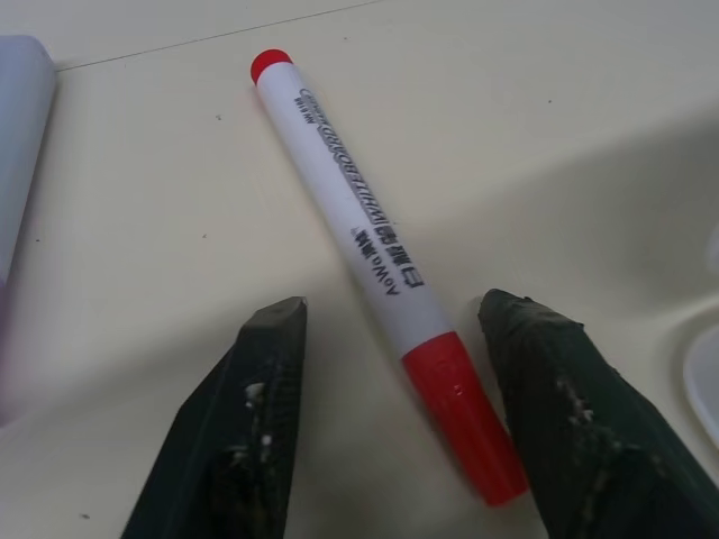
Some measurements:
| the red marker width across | 1.3cm |
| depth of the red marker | 10.6cm |
